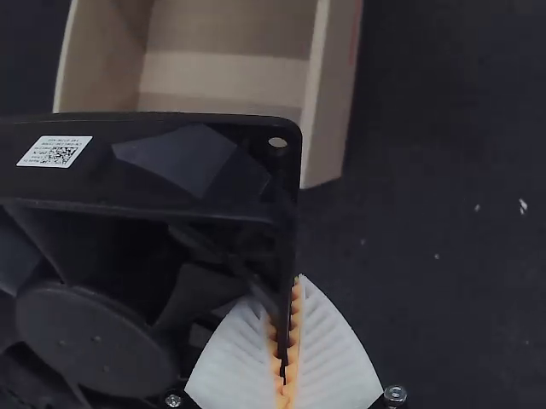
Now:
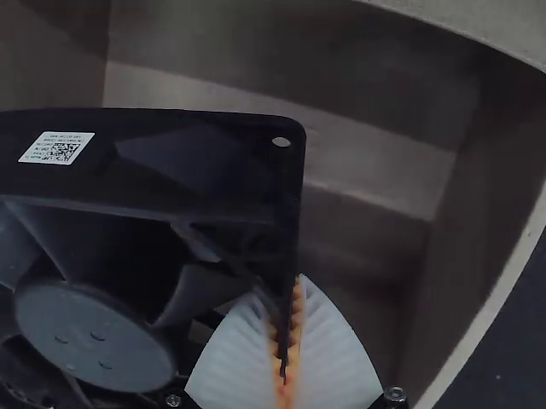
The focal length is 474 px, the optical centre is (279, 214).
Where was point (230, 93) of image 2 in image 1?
[212, 63]
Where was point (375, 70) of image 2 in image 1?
[289, 32]
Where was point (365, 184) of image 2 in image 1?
[292, 101]
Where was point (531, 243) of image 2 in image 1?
[326, 18]
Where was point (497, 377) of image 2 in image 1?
[435, 259]
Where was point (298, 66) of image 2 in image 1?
[248, 40]
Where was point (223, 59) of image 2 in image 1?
[208, 44]
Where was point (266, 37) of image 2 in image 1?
[231, 28]
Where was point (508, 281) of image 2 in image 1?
[322, 39]
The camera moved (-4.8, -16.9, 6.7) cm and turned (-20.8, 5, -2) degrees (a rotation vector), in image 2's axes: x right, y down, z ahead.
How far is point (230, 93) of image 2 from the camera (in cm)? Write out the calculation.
Same point in image 1: (212, 63)
Lens distortion: too large to triangulate
Depth by eye ≈ 19.2 cm
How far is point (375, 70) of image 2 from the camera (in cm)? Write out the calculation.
Same point in image 1: (289, 32)
Lens distortion: too large to triangulate
Depth by eye ≈ 17.2 cm
